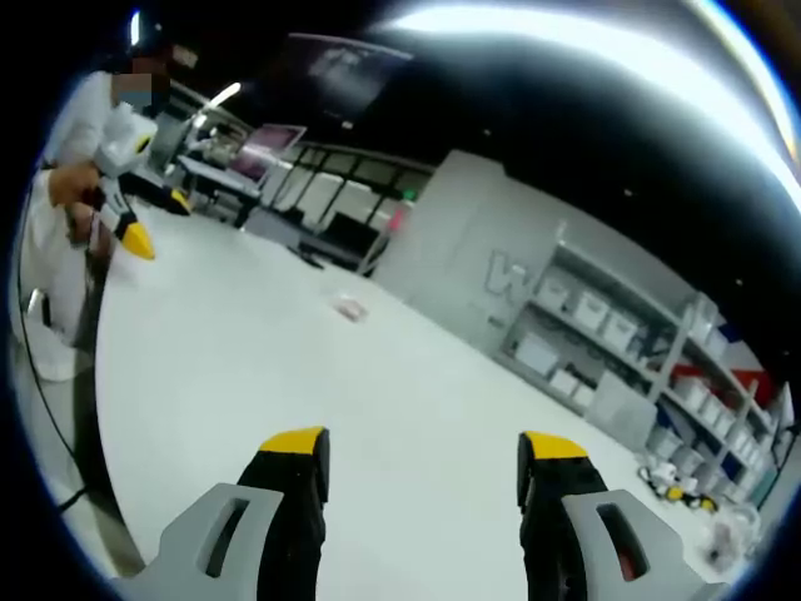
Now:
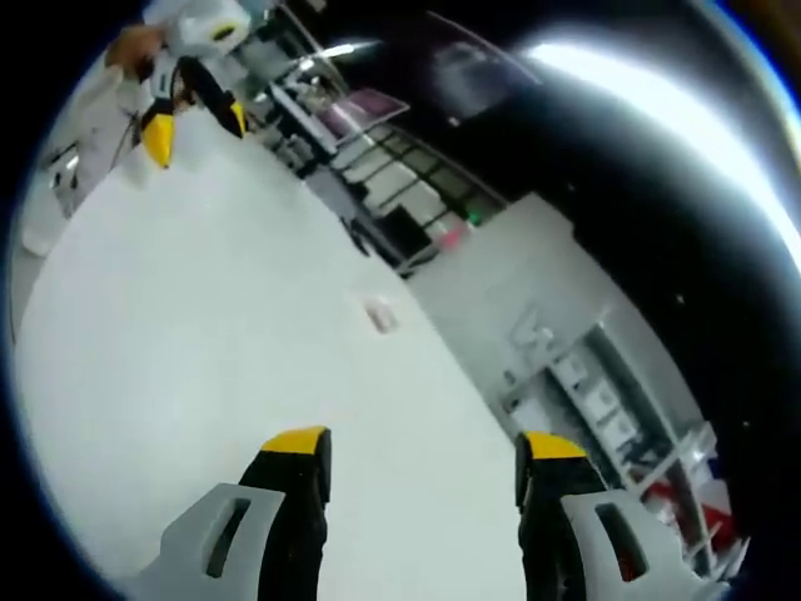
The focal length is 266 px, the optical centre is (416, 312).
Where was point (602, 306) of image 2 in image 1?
[557, 226]
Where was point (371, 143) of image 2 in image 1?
[288, 166]
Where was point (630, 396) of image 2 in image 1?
[616, 297]
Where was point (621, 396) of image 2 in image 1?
[608, 299]
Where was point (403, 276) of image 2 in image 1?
[365, 274]
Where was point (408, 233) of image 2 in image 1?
[355, 234]
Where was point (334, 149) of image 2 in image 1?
[258, 191]
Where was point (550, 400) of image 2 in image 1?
[545, 329]
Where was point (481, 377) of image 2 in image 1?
[474, 335]
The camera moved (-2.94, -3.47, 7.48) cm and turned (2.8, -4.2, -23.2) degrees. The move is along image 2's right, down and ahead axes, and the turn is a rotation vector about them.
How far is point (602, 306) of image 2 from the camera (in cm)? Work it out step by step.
In image 1: (557, 226)
Lens distortion: too large to triangulate
Depth by eye ≈ 243.6 cm
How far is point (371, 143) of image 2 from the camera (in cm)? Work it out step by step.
In image 1: (288, 166)
Lens distortion: too large to triangulate
Depth by eye ≈ 463.6 cm
